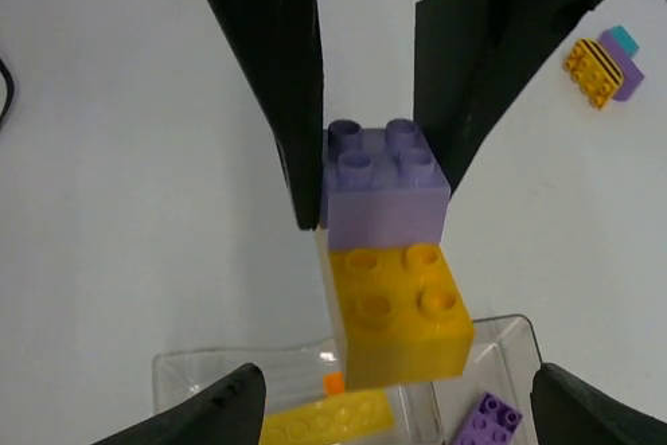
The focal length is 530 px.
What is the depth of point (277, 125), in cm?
12.1
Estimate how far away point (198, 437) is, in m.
0.100
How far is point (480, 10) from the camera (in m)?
0.113
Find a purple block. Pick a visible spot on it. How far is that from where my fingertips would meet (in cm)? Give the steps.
Where the fingertips would meet: at (397, 382), depth: about 14.9 cm
Purple block: at (387, 191), depth: about 13.6 cm
Forward = object depth - fingertip depth = 13.6 - 14.9 = -1.3 cm
Right of the fingertips: about -0.2 cm
Down from the fingertips: about -5.1 cm
Distance = sqrt(forward^2 + right^2 + down^2) = sqrt((-1.3)^2 + (-0.2)^2 + (-5.1)^2) = 5.3 cm
